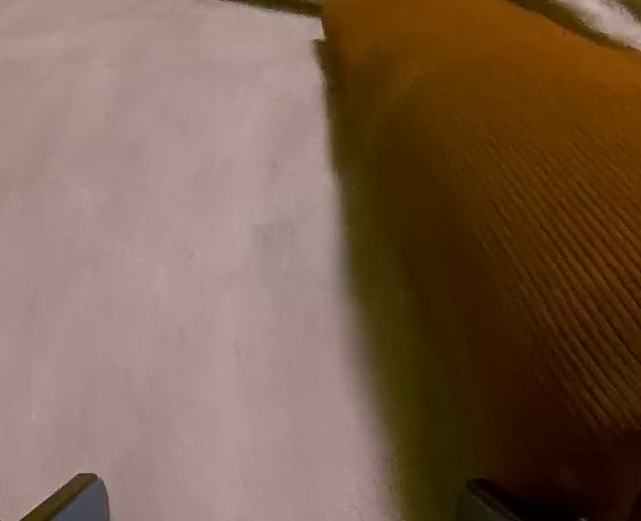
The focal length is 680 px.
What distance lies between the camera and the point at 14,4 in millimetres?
307

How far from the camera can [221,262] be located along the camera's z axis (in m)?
0.207

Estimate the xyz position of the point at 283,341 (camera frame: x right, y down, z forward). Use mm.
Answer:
(-10, 23, 190)

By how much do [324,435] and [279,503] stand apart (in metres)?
0.023

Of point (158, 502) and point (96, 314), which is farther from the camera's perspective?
point (96, 314)

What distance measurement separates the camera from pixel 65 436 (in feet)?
0.514

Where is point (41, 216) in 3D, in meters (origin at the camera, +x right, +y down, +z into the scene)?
(-0.091, -0.016, 0.208)

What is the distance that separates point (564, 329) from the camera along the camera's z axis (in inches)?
4.05

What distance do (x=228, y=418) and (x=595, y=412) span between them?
0.100 metres

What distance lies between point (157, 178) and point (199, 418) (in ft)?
0.316

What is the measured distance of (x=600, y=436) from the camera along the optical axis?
9.4 centimetres

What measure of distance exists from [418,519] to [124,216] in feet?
0.431

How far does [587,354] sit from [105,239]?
0.507 feet

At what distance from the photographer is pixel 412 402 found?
7.12 inches

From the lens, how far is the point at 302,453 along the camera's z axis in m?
0.165

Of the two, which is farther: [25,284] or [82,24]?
[82,24]

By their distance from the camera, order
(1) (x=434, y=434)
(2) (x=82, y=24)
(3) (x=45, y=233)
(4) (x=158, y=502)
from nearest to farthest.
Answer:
1. (4) (x=158, y=502)
2. (1) (x=434, y=434)
3. (3) (x=45, y=233)
4. (2) (x=82, y=24)

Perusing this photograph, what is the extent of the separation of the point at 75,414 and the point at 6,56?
189mm

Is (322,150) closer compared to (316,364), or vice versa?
(316,364)

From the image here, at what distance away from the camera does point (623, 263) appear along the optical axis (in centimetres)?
9.9

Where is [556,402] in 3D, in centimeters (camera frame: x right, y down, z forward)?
(3.8, 2.2, 10.2)

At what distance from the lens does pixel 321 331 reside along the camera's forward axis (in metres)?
0.194

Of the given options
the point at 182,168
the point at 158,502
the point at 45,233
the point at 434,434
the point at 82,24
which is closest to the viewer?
the point at 158,502
